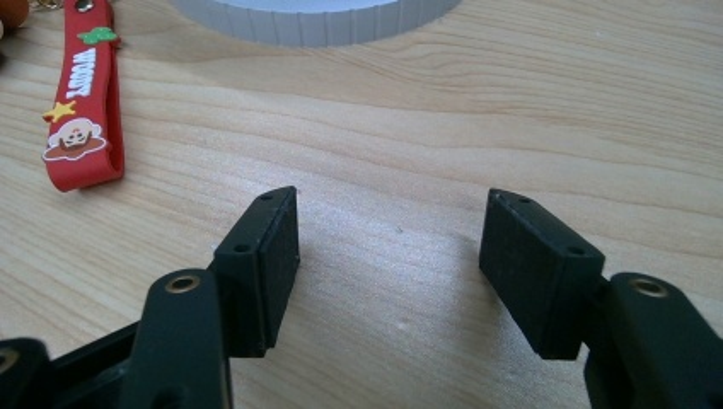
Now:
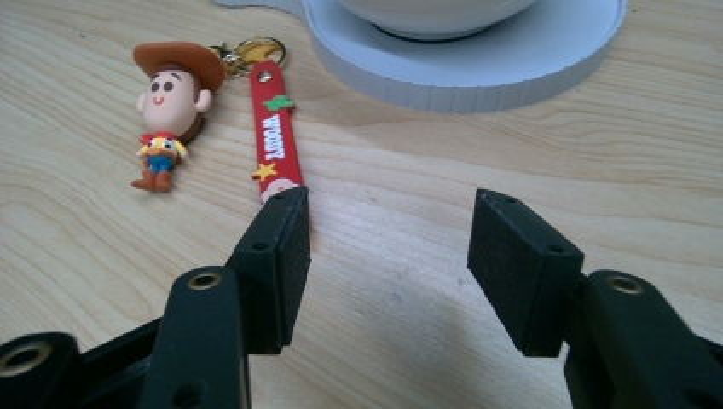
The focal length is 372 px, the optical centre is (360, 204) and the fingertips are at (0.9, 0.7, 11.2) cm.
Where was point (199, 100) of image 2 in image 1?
out of view
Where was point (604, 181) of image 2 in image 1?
[457, 112]
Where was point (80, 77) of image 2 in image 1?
out of view
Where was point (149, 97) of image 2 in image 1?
out of view
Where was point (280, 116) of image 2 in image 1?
[97, 50]
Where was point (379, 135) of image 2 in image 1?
[219, 72]
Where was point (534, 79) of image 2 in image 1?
[387, 4]
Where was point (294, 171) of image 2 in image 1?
[98, 110]
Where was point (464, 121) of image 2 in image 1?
[316, 55]
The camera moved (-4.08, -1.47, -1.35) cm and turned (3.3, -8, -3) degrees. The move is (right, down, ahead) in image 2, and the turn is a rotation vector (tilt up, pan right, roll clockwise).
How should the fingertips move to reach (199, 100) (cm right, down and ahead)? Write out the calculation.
Same point in image 1: out of view, so can't triangulate
Estimated depth ≈ 17.0 cm
Right of the camera = (x - centre x) · depth / focal length = (199 - 360) · 17.0 / 372 = -7.4 cm
Down from the camera = (y - centre y) · depth / focal length = (100 - 204) · 17.0 / 372 = -4.8 cm
From the fingertips = (right, down, depth) - fingertips = (-7.4, -4.8, 17.0) - (0.9, 0.7, 11.2) = (-8.3, -5.5, 5.8) cm
If I closed now, would that point be between the fingertips? no
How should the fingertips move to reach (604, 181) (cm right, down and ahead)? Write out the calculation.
Same point in image 1: (457, 112)
Lens distortion: small
With the camera's turn undone = (457, 112) rotated by (-3.3, 8, 3) degrees = (518, 137)
Disparity in x = 518 - 604 = -86 px
Pixels from centre = 518 - 360 = 158 px
Depth = (focal length · move right - pixels from centre · move ahead) / disparity = (372 · (-4.08) - 158 · (-1.35)) / (-86) = (-1517.76 - (-213.3)) / (-86) = -1304.46 / (-86) = 15.2 cm
Right of the camera = (x - centre x) · depth / focal length = (604 - 360) · 15.2 / 372 = 10.0 cm
Down from the camera = (y - centre y) · depth / focal length = (181 - 204) · 15.2 / 372 = -0.9 cm
From the fingertips = (right, down, depth) - fingertips = (10.0, -0.9, 15.2) - (0.9, 0.7, 11.2) = (9.1, -1.6, 4.0) cm
If I closed now, would that point be between the fingertips? no
